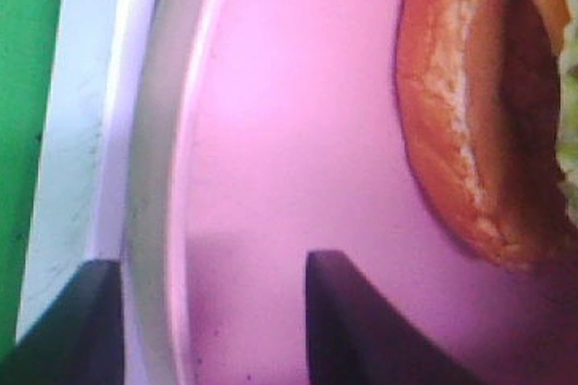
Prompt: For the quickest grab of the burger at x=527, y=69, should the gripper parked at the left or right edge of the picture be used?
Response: right

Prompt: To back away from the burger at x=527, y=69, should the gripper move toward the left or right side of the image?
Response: left

